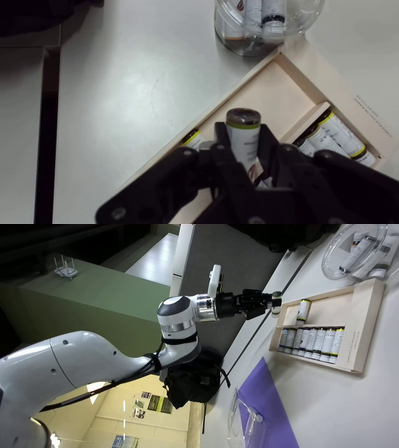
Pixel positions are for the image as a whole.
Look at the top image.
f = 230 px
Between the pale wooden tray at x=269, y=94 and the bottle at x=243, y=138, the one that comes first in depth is the bottle.
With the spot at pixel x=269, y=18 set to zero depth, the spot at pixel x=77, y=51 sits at 46 millimeters.
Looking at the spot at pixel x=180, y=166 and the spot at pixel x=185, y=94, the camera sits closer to the spot at pixel x=180, y=166.
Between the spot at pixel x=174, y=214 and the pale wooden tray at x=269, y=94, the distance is 224 millimeters.
